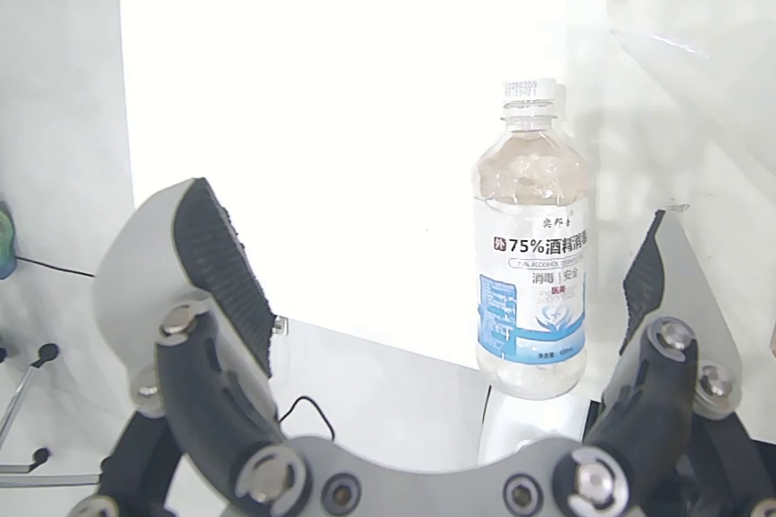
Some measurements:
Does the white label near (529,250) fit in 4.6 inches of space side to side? Yes.
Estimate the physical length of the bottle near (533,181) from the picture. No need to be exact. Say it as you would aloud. Seven inches.
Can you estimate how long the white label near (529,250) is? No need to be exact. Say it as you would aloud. Three inches.
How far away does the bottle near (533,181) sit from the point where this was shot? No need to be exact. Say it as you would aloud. Nine inches.
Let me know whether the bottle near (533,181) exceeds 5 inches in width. No.
